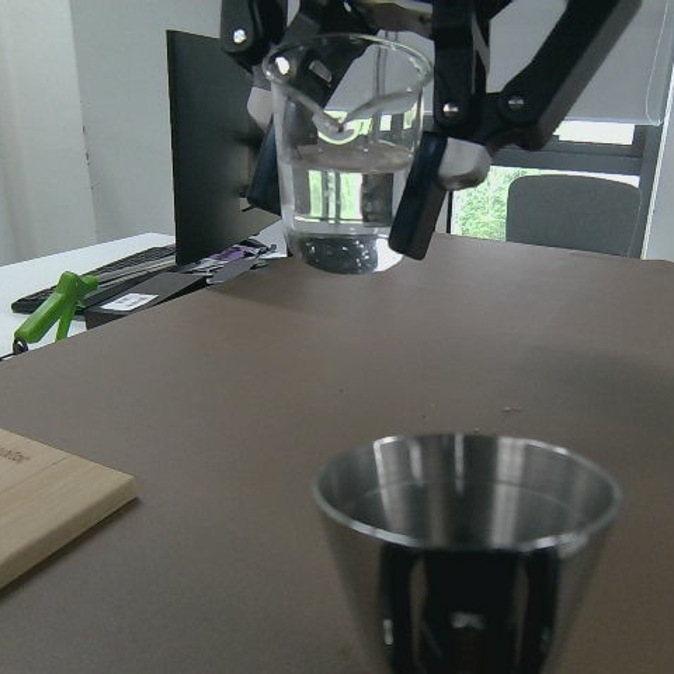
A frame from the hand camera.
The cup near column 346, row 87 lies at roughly 0.178 metres from the camera.
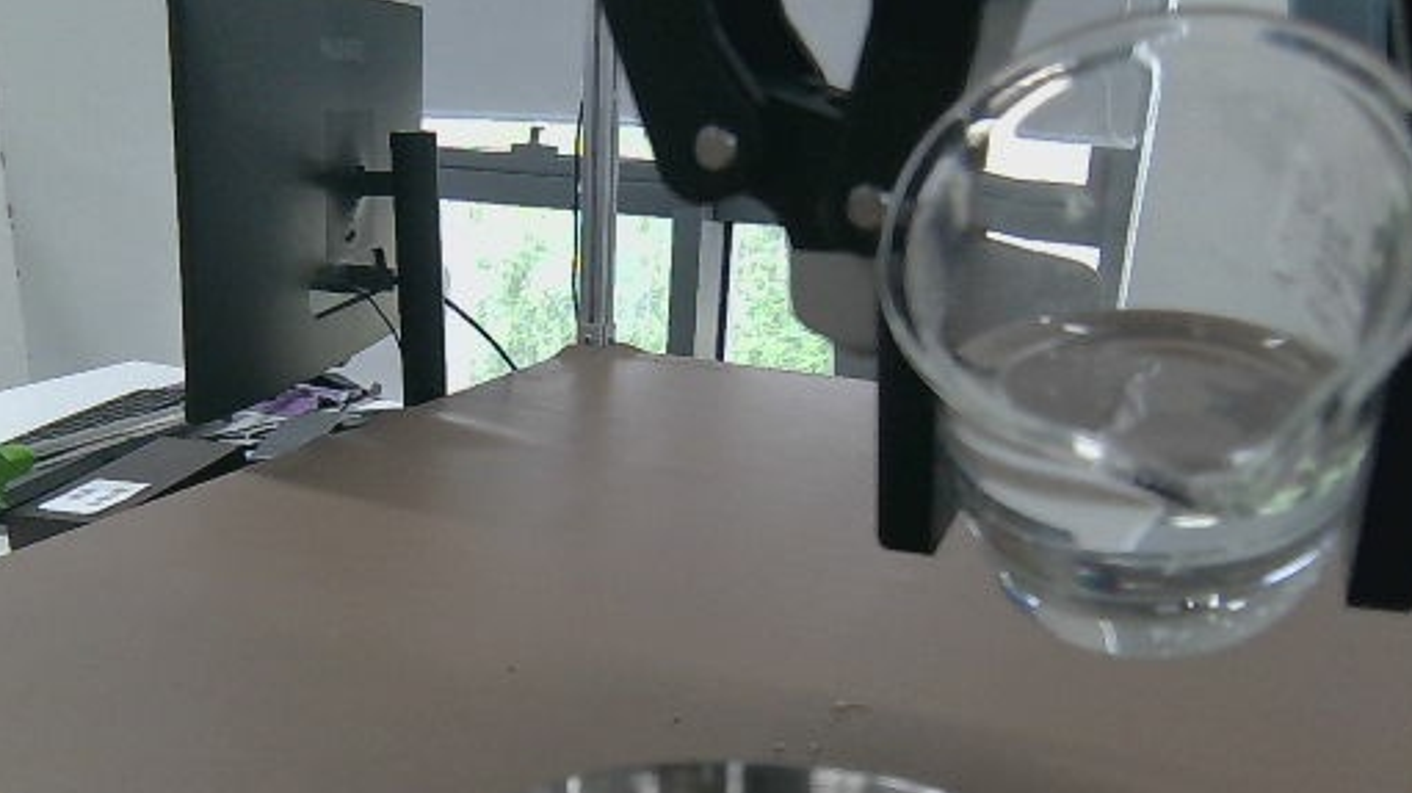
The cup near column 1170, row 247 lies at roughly 0.116 metres from the camera.
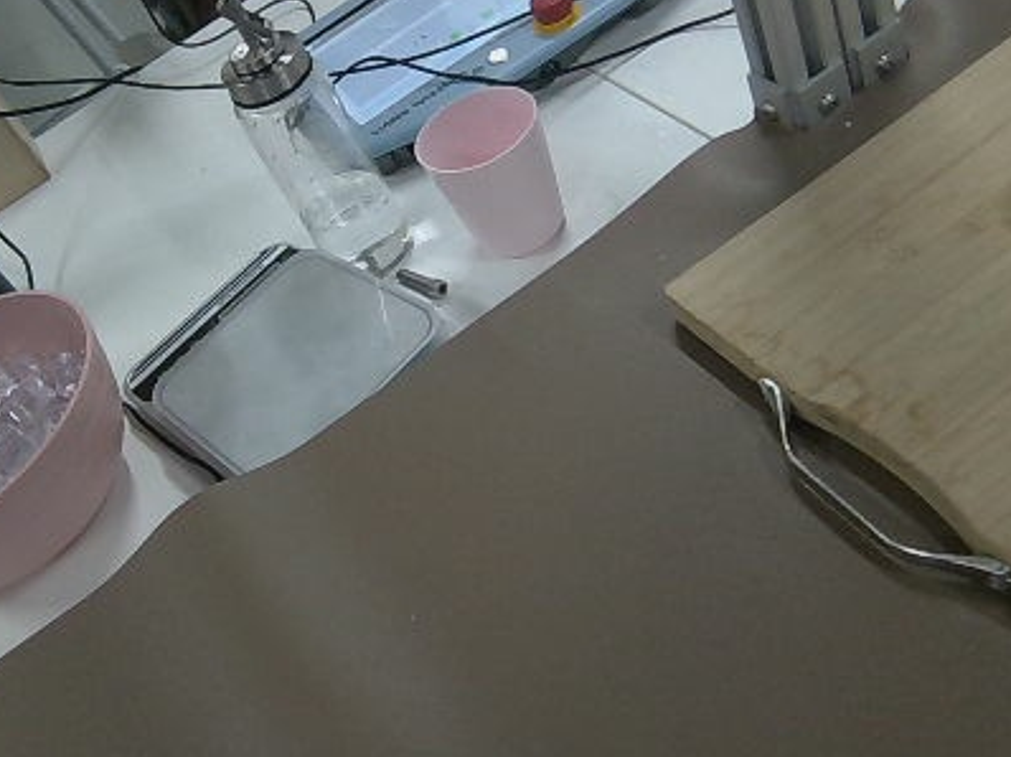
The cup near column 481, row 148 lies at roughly 0.698 metres from the camera.
